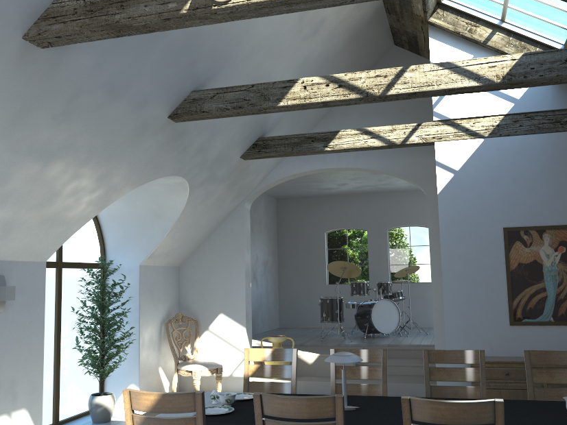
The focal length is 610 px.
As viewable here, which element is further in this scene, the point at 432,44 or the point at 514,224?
the point at 432,44

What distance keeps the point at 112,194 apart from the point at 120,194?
0.38ft

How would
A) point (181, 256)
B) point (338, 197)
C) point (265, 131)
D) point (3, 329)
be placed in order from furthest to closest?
1. point (338, 197)
2. point (181, 256)
3. point (265, 131)
4. point (3, 329)

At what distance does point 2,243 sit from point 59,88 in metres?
1.71

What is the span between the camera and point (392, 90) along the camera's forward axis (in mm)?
5088

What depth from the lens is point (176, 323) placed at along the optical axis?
852cm

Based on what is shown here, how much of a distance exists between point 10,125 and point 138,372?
14.2 ft

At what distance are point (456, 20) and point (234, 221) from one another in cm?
403

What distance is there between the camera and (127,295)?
7.86 m

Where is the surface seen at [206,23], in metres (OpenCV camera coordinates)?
(-0.45, -1.12, 3.60)

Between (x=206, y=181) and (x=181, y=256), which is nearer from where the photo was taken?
(x=206, y=181)

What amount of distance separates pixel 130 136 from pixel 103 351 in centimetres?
297

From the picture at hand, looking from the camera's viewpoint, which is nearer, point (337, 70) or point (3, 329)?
point (3, 329)

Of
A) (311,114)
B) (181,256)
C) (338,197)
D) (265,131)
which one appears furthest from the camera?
(338,197)

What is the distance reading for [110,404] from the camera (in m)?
7.00

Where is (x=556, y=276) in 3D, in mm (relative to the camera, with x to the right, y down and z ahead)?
(2870, 675, 6405)

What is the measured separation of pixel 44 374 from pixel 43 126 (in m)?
3.41

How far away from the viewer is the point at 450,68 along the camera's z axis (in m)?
4.97

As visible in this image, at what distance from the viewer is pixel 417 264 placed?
13.2 m

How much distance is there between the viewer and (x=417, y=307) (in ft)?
42.6

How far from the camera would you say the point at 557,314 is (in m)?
6.36

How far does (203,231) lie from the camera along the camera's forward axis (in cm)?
858

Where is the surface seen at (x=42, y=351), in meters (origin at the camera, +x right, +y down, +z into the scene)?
(-2.34, 1.36, 5.94)
